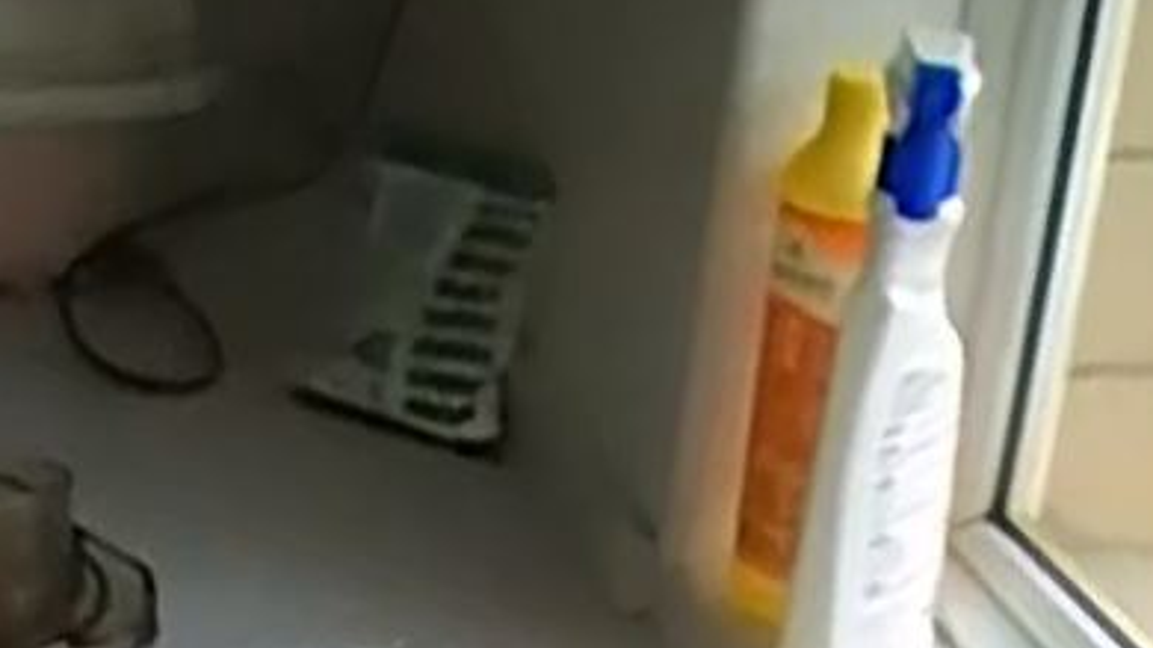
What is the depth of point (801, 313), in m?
0.956
